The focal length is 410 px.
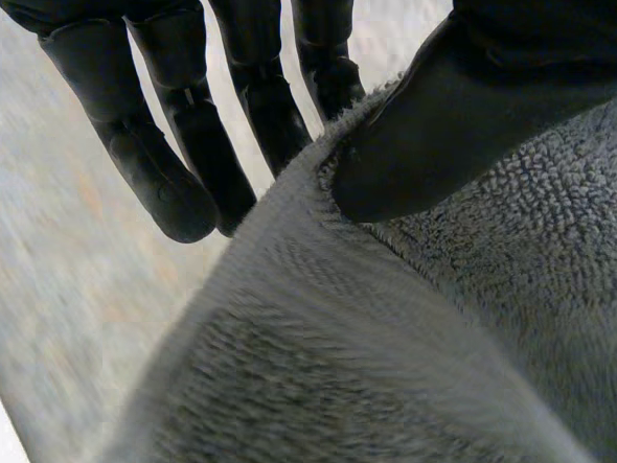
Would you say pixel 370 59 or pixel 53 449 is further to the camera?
pixel 370 59

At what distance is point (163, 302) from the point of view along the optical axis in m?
0.59

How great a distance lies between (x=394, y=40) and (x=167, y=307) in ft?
1.86

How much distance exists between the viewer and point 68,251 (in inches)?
23.12

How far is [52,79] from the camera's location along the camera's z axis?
2.066ft

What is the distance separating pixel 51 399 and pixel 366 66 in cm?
68.9

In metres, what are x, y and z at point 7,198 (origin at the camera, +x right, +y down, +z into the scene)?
(-0.440, -0.049, 0.592)

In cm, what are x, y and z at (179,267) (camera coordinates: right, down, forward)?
(-18.9, 5.2, 59.8)

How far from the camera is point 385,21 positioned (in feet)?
2.30

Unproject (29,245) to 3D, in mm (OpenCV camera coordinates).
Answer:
(-403, 20, 584)

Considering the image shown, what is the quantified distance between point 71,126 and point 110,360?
1.160ft

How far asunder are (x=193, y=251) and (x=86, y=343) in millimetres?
197

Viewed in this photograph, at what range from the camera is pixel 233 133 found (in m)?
0.64

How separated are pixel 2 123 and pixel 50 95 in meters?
0.08

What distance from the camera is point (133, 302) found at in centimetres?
58.4

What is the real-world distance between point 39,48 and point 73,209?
0.27 meters

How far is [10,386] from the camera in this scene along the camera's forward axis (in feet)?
1.80

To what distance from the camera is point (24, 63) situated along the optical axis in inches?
24.79

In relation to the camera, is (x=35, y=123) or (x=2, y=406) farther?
(x=35, y=123)

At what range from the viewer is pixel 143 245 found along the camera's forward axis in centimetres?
59.9

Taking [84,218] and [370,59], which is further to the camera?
[370,59]
